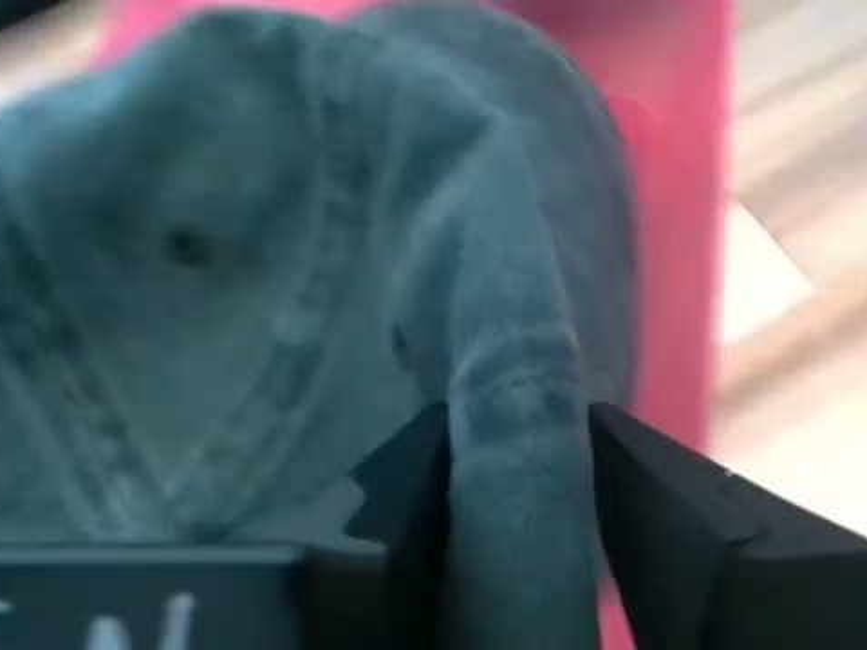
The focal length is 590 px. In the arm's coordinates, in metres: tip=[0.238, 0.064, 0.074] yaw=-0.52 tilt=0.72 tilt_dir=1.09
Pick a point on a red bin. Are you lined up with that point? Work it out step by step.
Red bin: pixel (681, 163)
Where the gripper would land if it went straight down: (523, 432)
Gap right in the image ≈ 0.069 m
Gap up in the image ≈ 0.118 m
Image right, in the arm's axes = (cos(yaw), sin(yaw)) = (cos(-0.52), sin(-0.52)) = (0.868, -0.497)
Image up, in the arm's axes = (-sin(yaw), cos(yaw)) = (0.497, 0.868)
Move = gap right · image right + gap up · image up = 0.069 · (0.868, -0.497) + 0.118 · (0.497, 0.868) = (0.119, 0.068) m
New position = tip + move = (0.238, 0.064) + (0.119, 0.068) = (0.357, 0.132) m
Distance to move = √(0.119² + 0.068²) = 0.137 m
Lined up (within 0.02 m)? 0.137 ≥ 0.02, so no
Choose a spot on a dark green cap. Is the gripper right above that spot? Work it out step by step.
Dark green cap: pixel (515, 452)
Where the gripper would land if it went straight down: (523, 432)
Gap right in the image ≈ -0.002 m
Gap up in the image ≈ -0.008 m
Image right, in the arm's axes = (cos(yaw), sin(yaw)) = (cos(-0.52), sin(-0.52)) = (0.868, -0.497)
Image up, in the arm's axes = (-sin(yaw), cos(yaw)) = (0.497, 0.868)
Move = gap right · image right + gap up · image up = -0.002 · (0.868, -0.497) + (-0.008) · (0.497, 0.868) = (-0.006, -0.006) m
New position = tip + move = (0.238, 0.064) + (-0.006, -0.006) = (0.232, 0.058) m
Distance to move = √((-0.006)² + (-0.006)²) = 0.008 m
Lined up (within 0.02 m)? 0.008 < 0.02, so yes
